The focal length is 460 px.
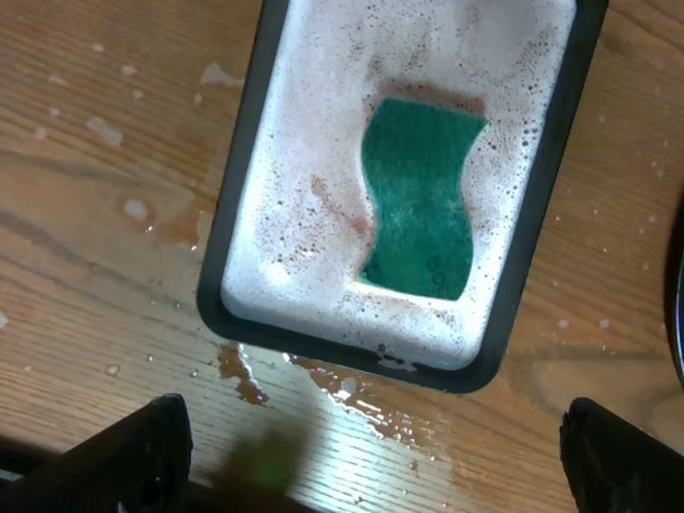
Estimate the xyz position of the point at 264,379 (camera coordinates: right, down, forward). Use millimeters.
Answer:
(-53, 84, 322)

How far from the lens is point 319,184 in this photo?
0.295 metres

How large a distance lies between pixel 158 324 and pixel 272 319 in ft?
0.260

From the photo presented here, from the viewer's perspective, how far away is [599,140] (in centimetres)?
29.3

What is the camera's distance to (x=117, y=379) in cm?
32.5

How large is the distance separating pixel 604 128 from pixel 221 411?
32.2 cm

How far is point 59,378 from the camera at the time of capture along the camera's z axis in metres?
0.326

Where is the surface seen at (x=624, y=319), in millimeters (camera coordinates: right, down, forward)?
(197, 44, 307)

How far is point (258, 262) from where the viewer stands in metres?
0.301

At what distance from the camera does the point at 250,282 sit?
0.302 m

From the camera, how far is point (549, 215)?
0.301 meters

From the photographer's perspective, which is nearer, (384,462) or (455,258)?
(455,258)

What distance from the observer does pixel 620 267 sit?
0.993ft

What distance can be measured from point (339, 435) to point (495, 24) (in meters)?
0.288

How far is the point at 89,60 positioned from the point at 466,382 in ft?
1.019

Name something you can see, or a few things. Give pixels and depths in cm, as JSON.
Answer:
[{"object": "green sponge", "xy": [419, 200], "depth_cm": 27.2}]
